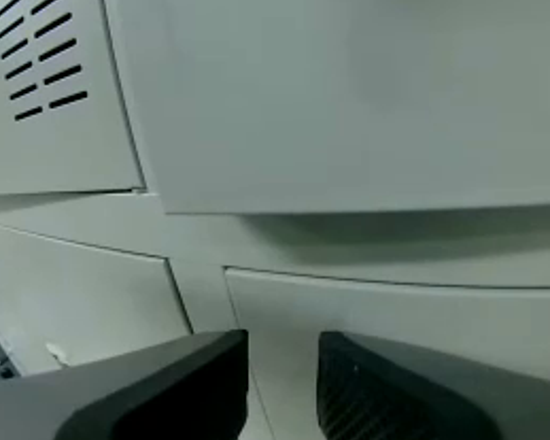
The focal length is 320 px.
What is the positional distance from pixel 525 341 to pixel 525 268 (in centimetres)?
2.7

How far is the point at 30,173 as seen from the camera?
0.157 m

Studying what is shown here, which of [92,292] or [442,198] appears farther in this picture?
[92,292]

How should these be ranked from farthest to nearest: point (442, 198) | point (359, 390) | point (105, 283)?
1. point (105, 283)
2. point (359, 390)
3. point (442, 198)

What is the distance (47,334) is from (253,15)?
0.360m

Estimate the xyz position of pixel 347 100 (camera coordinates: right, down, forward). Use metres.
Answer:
(0.014, -0.023, 0.059)

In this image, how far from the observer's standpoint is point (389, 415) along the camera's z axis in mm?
75

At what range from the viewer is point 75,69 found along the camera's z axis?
0.361ft

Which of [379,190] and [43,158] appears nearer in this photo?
[379,190]

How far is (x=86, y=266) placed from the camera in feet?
0.583

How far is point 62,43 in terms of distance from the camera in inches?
4.19

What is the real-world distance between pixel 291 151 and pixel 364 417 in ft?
0.258

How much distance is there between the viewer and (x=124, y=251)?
15.3 cm

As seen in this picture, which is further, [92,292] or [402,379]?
[92,292]

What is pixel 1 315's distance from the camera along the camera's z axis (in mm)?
384

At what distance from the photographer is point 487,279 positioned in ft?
0.274

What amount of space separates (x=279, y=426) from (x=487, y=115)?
18.0cm

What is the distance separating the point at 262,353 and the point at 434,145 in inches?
4.63

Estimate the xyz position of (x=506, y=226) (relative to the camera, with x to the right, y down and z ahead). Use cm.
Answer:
(6.2, 0.3, 7.5)

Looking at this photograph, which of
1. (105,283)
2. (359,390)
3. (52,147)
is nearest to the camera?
(359,390)

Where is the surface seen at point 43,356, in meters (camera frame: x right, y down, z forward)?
(-0.283, 0.175, 0.342)

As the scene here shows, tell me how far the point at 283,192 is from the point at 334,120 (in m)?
0.021

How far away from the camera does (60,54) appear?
109 mm
